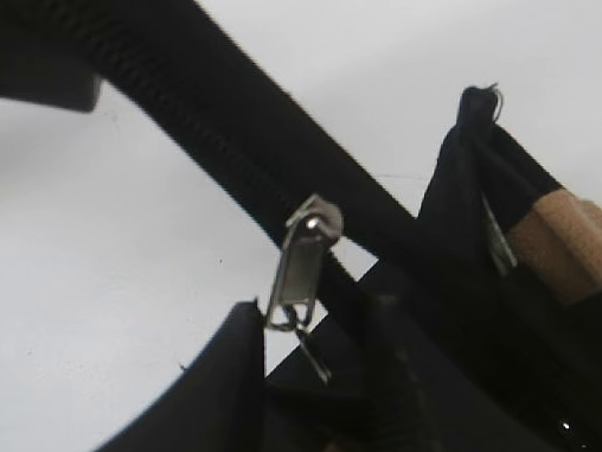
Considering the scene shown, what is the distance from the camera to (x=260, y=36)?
1.311ft

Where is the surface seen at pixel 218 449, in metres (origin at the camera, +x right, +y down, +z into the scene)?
(-0.010, 0.027, 0.070)

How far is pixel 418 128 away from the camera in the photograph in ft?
1.189

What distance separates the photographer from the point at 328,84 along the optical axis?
0.380 m

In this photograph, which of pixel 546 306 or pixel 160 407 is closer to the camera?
pixel 160 407

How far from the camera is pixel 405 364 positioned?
91 mm

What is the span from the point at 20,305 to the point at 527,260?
30.6 centimetres

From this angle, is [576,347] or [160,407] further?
[576,347]

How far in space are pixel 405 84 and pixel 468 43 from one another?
0.051 meters

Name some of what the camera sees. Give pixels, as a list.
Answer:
- silver zipper slider (303, 260)

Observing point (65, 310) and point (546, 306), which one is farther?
point (65, 310)

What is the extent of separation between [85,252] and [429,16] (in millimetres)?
269

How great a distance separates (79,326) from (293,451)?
24.6cm

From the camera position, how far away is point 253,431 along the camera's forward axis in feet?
0.337

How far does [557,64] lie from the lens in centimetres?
36.5

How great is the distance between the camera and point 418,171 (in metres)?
0.352

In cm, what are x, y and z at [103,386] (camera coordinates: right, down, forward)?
(-11.1, 9.0, 33.4)

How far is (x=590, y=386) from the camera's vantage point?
0.447 feet
